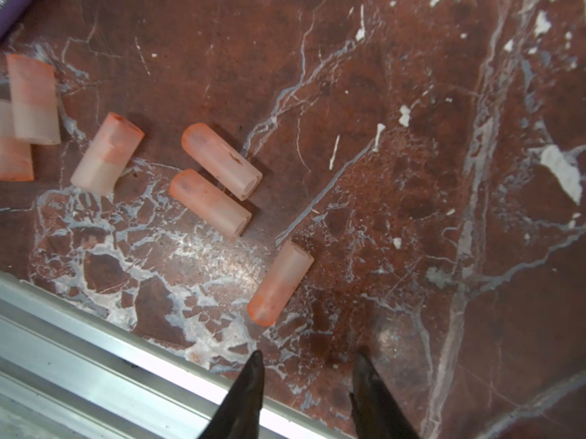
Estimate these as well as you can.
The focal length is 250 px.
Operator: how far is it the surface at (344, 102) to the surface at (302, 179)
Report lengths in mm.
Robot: 39 millimeters
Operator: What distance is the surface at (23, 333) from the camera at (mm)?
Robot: 144 millimeters
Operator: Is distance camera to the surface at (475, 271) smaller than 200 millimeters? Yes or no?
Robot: Yes
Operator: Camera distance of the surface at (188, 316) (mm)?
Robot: 132 millimeters
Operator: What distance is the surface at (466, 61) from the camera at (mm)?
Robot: 108 millimeters
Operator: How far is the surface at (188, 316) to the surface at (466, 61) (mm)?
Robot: 177 millimeters
